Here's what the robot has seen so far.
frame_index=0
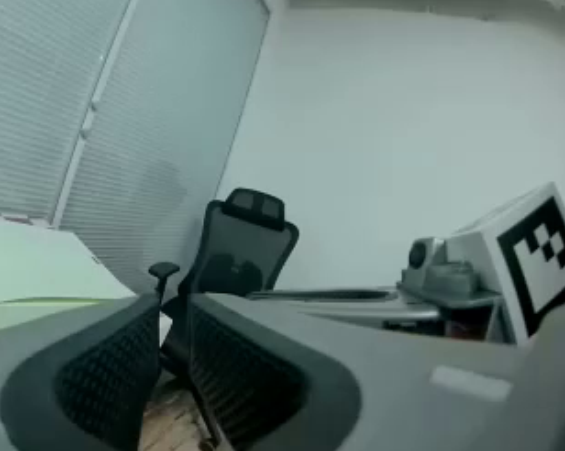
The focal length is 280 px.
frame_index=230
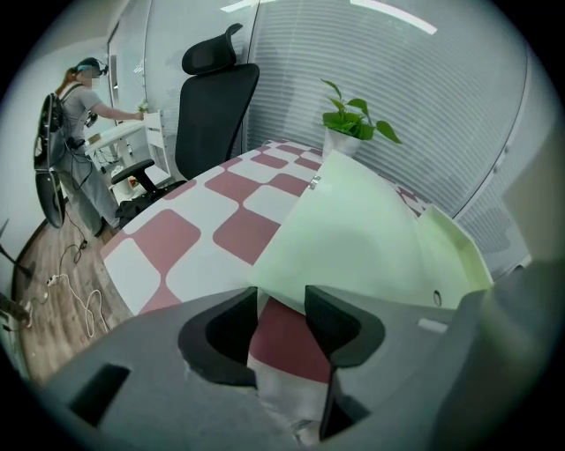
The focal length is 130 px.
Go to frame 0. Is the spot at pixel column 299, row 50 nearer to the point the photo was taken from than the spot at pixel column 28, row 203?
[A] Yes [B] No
[B]
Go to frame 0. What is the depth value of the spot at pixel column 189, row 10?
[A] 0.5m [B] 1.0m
[B]
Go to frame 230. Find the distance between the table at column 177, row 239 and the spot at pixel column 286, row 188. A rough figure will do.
0.2m
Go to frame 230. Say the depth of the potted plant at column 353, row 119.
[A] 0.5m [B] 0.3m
[B]
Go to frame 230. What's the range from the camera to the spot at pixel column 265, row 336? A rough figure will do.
0.1m
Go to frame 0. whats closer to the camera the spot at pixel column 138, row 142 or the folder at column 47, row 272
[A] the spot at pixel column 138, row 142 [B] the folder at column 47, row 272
[B]
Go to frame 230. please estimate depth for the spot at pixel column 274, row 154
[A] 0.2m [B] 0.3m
[B]
